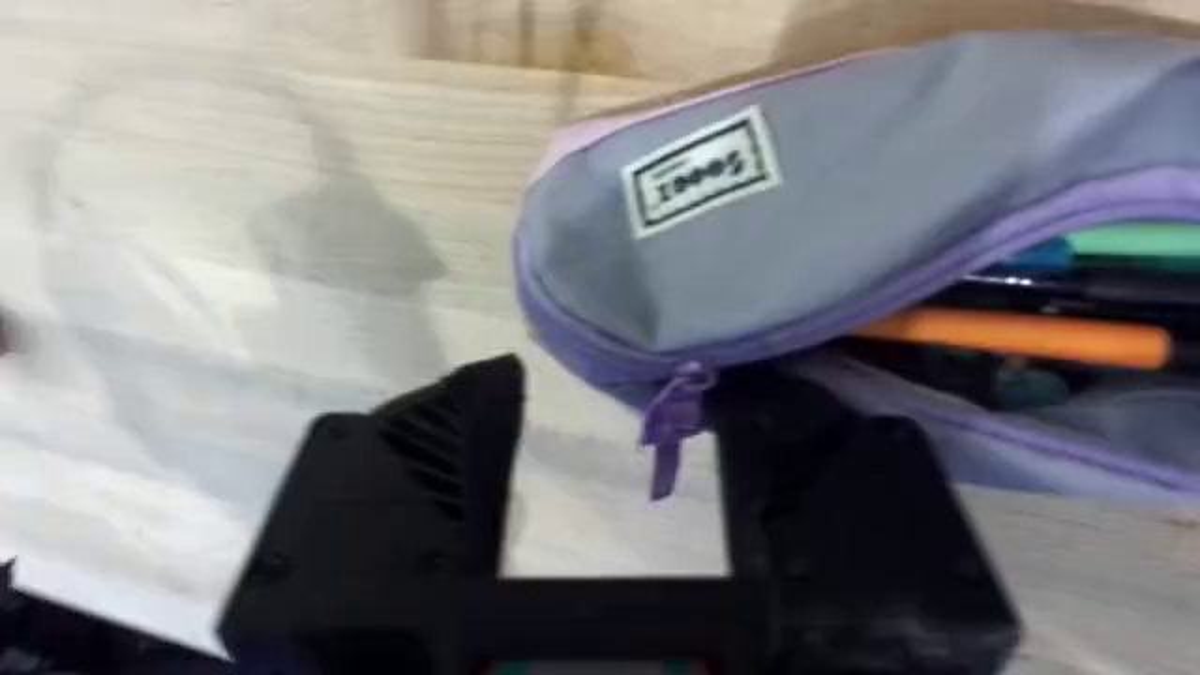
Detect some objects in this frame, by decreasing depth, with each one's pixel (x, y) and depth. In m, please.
1. orange pen: [1004, 332], 0.167 m
2. black pen: [1099, 285], 0.163 m
3. gray purple pencil case: [664, 250], 0.162 m

